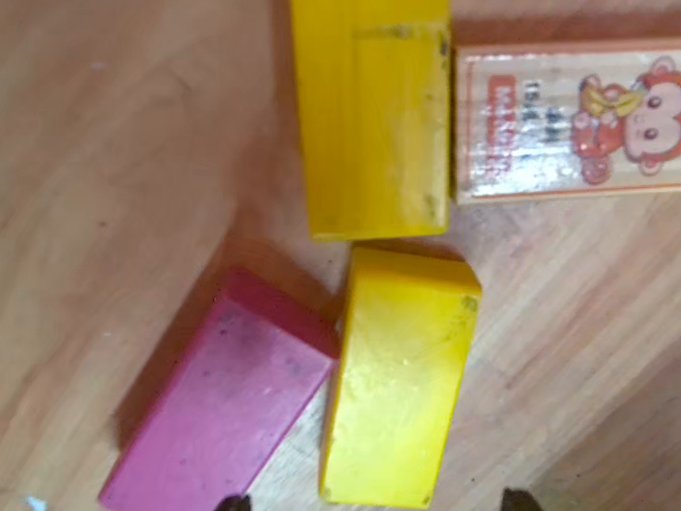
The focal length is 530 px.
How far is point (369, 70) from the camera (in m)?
0.101
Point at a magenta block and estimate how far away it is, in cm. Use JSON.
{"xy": [260, 355], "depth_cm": 11.7}
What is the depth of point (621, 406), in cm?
14.8
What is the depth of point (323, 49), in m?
0.099
